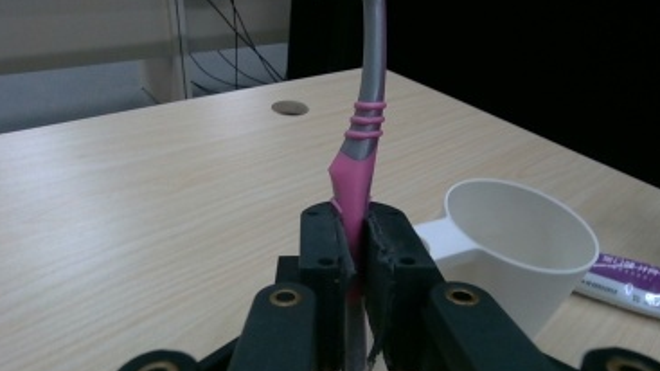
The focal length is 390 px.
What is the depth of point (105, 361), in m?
0.219
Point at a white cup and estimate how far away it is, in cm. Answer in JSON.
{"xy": [509, 244], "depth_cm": 24.0}
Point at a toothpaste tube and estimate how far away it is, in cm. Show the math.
Pixel: (639, 287)
Opposite edges: (636, 310), (649, 265)
Apparent span = sqrt((649 - 636)^2 + (310 - 265)^2) = 47 px
Physical span: about 3.5 cm
Depth = focal length * physical span / apparent span = 390 * 3.5 / 47 = 29.0 cm
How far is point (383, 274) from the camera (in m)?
0.082
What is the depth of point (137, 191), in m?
0.344
